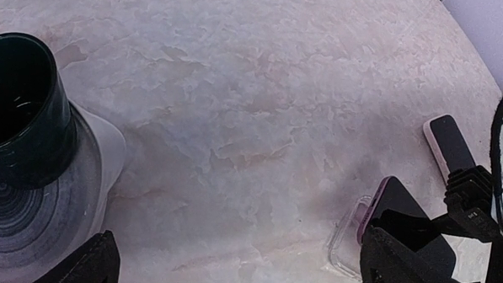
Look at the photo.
To back off from the phone at [393, 206], should the gripper slide right or left?
left

Should the robot shift its gripper right or left to make more space between the gripper and the case at [345, 240]?
left

Judging by the picture, is the gripper right of the dark cup at [10, 112] or left of it?
right

Horizontally, relative to the grey-ringed plate at [14, 238], is the phone at [393, 206] left or right in the picture?
right

Vertically in the image, from the grey-ringed plate at [14, 238] to the dark cup at [10, 112]: up or down?
up

To get the dark cup at [10, 112] to the phone at [393, 206], which way does it have to go in the frame: down or up?
down

